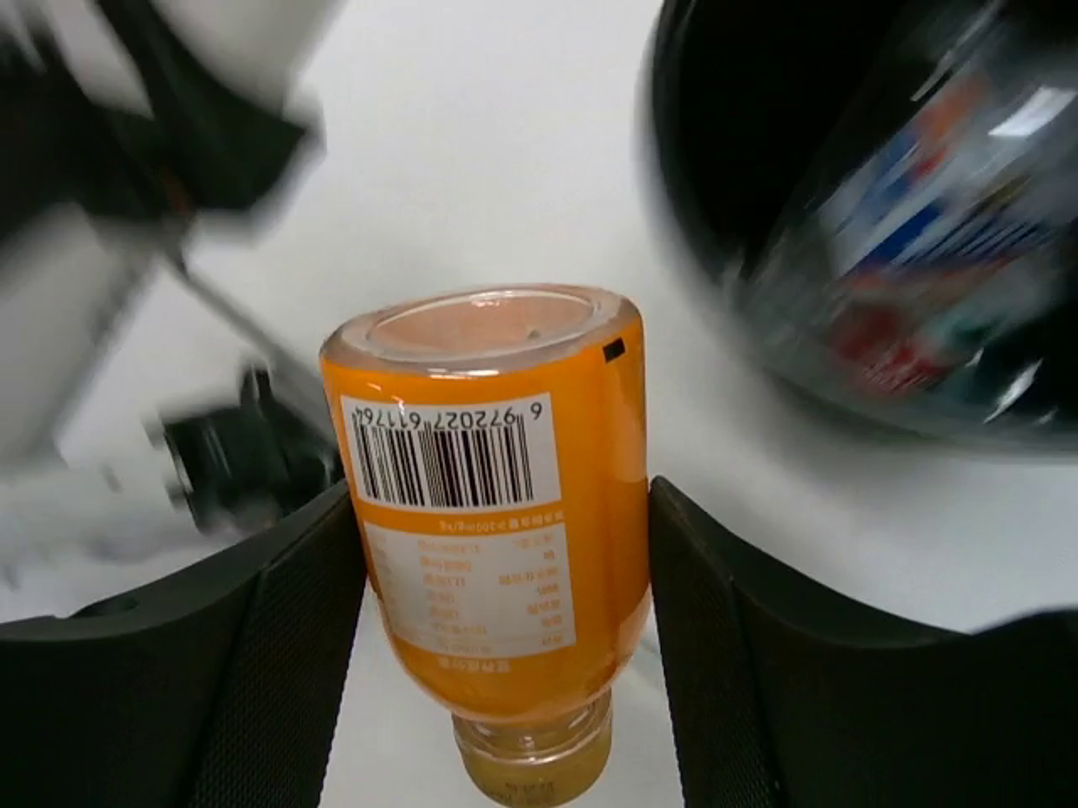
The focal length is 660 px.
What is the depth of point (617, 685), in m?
0.461
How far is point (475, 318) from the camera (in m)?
0.128
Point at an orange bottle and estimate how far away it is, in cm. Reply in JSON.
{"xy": [489, 404], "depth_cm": 9.9}
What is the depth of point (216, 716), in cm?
7.8
